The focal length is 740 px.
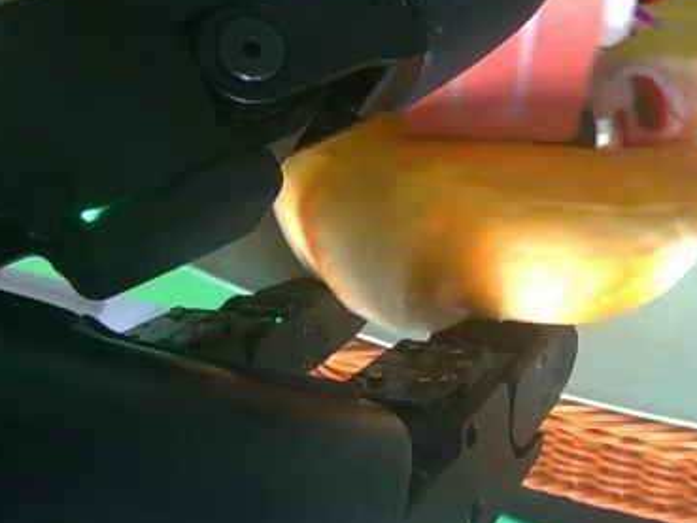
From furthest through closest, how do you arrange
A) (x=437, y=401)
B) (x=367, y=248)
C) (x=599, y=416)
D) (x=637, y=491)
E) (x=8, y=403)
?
(x=637, y=491), (x=599, y=416), (x=367, y=248), (x=437, y=401), (x=8, y=403)

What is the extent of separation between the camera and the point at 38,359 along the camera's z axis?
2.40 inches

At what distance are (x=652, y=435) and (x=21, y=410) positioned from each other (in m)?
0.205

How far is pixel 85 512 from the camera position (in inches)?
2.35

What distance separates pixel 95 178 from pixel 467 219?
0.060 m

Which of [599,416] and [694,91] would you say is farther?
[599,416]

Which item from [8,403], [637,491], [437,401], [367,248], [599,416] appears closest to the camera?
[8,403]

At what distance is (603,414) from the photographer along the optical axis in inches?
8.63

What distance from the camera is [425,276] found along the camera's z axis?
124 millimetres

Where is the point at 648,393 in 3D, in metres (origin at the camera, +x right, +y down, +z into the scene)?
(0.082, 0.036, 0.194)

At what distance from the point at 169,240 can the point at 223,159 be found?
1.1 centimetres

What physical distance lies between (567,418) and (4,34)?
196 millimetres

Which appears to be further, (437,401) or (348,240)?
(348,240)

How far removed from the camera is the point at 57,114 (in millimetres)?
74

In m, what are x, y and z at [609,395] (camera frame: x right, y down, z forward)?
(0.072, 0.037, 0.197)

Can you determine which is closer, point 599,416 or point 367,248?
point 367,248

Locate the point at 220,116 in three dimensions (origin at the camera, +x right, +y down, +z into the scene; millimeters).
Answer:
(-14, -16, 80)

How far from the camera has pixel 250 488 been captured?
0.227ft

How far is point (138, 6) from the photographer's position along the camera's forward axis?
0.255 ft

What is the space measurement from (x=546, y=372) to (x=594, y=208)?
1.12 inches

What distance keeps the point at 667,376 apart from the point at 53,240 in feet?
0.559

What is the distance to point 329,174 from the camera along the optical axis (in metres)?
0.126

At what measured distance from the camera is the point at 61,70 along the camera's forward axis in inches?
2.92
